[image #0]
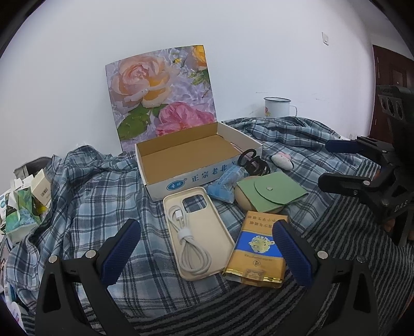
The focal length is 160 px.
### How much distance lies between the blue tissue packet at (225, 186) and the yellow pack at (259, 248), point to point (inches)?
4.5

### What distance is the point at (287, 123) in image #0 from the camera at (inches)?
18.8

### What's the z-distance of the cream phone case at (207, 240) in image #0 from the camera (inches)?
7.3

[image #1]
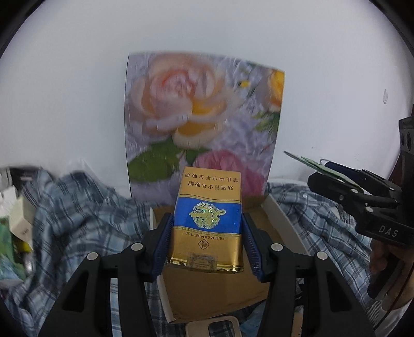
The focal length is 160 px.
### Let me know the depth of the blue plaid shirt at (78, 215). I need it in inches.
8.3

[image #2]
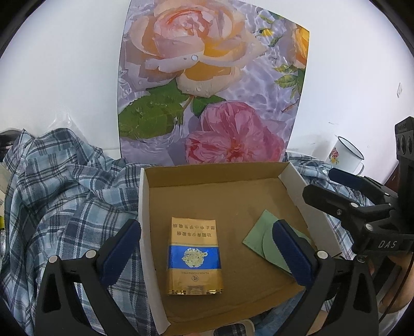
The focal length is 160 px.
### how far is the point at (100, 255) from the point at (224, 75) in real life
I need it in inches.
9.3

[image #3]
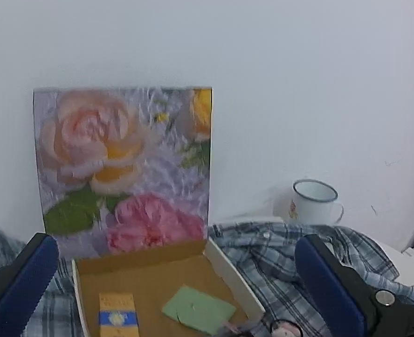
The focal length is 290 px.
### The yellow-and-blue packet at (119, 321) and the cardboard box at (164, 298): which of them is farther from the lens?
cardboard box

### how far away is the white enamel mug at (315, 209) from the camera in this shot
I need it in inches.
22.6

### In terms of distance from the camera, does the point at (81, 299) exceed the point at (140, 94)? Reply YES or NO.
NO

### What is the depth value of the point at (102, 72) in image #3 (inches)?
16.6

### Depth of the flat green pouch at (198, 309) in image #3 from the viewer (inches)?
15.4

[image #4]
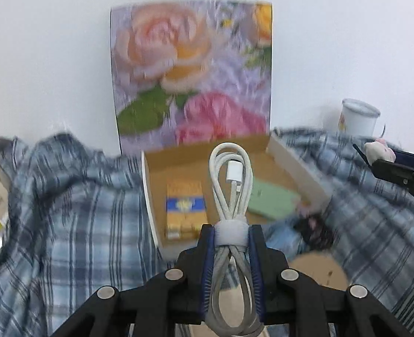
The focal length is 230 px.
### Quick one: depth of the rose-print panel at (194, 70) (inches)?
14.7

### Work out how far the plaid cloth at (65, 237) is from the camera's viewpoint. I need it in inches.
10.1

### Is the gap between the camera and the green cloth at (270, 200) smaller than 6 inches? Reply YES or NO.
NO

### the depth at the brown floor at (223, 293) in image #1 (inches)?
7.4

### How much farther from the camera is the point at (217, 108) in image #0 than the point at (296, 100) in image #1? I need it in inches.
8.2

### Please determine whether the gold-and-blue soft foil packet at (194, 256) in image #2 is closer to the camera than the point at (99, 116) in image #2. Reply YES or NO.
YES

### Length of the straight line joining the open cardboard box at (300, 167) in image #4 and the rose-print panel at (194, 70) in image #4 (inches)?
9.6

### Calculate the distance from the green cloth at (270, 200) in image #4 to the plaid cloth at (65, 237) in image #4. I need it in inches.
11.7

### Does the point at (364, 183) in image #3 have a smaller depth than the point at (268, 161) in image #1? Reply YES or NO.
NO

